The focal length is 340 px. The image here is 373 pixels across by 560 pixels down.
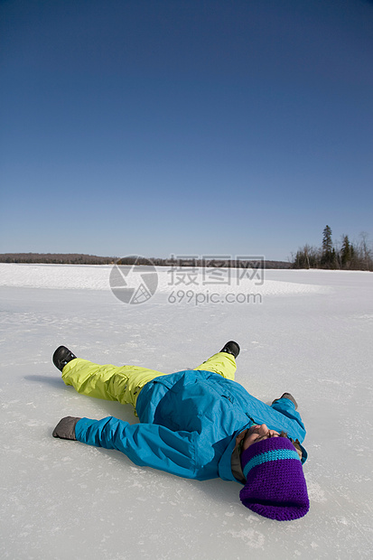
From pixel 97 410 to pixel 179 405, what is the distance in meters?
0.67

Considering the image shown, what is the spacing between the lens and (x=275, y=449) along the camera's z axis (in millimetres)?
1234

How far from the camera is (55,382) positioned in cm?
249

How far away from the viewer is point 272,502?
1.18 meters

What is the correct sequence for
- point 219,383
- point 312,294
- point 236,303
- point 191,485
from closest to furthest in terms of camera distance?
point 191,485, point 219,383, point 236,303, point 312,294

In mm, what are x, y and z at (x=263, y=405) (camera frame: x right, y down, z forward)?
(390, 635, 1743)

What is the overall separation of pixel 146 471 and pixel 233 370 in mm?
1090

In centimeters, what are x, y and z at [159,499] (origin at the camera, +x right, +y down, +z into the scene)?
(-10, 83, 130)

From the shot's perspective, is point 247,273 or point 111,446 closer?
point 111,446

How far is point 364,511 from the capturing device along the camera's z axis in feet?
4.15

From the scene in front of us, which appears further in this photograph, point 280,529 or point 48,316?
point 48,316

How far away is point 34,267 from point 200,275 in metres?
7.14

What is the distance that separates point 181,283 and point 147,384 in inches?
380

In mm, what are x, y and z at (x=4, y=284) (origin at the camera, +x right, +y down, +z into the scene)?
(-5741, 157, 10852)

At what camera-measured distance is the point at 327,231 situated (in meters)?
51.4

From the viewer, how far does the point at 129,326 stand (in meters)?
4.59

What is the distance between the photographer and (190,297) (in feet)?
27.9

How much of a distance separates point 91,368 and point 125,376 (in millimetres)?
338

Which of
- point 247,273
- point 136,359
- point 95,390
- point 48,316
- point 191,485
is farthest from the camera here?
point 247,273

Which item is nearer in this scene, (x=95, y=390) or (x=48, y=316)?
(x=95, y=390)

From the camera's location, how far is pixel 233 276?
15.8m

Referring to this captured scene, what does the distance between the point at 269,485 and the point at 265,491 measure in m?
0.03

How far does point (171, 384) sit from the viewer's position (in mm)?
1794
